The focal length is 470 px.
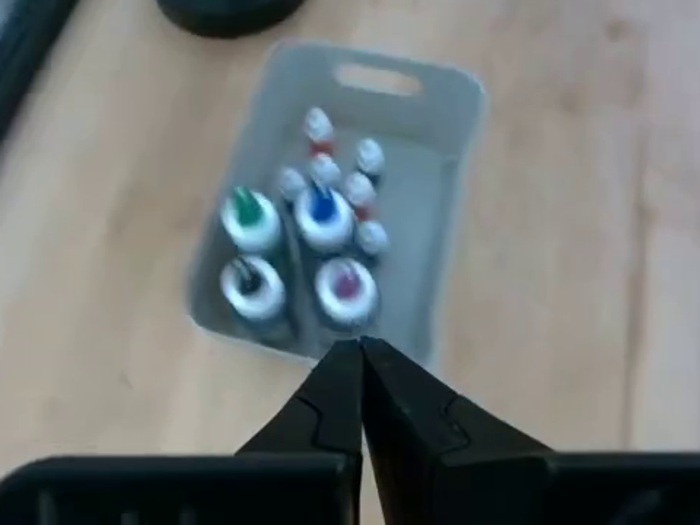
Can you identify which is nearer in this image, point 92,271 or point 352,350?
point 352,350

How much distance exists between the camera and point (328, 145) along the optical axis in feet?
1.16

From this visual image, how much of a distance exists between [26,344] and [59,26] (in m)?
0.28

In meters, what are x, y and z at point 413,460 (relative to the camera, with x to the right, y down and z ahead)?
(0.009, 0.028, 0.067)

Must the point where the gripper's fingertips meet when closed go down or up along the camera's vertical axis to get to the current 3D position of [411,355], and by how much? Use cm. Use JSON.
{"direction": "down", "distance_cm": 4.2}

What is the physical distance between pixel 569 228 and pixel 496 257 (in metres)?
0.06

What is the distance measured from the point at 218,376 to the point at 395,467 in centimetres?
26.0

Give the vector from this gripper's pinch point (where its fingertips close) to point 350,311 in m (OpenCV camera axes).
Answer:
(-0.001, 0.003, 0.115)

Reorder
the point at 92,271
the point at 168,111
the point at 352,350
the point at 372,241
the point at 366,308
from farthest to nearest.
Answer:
the point at 168,111
the point at 92,271
the point at 372,241
the point at 366,308
the point at 352,350

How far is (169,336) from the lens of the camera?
1.049 feet

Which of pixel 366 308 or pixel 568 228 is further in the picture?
pixel 568 228

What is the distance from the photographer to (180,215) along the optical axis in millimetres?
348

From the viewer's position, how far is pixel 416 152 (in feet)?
1.19

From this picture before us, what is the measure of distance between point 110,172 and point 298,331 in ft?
0.72

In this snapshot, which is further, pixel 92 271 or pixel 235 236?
pixel 92 271

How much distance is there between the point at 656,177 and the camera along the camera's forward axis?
36.4cm

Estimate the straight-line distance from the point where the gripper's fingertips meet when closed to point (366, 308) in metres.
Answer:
0.12

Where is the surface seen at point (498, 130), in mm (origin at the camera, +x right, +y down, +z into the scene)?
(113, -102, 375)

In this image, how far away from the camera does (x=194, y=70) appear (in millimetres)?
388

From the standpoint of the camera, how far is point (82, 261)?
33.5 cm

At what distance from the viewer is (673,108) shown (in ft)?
1.26

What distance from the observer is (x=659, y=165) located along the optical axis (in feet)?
1.21

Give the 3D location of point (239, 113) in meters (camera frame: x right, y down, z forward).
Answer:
(-0.089, -0.121, 0.376)

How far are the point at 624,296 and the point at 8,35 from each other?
1.771 ft

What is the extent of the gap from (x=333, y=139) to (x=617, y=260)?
0.22m

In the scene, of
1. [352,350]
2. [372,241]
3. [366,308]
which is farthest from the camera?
[372,241]

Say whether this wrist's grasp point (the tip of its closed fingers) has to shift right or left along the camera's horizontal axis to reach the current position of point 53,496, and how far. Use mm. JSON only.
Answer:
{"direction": "left", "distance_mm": 23}
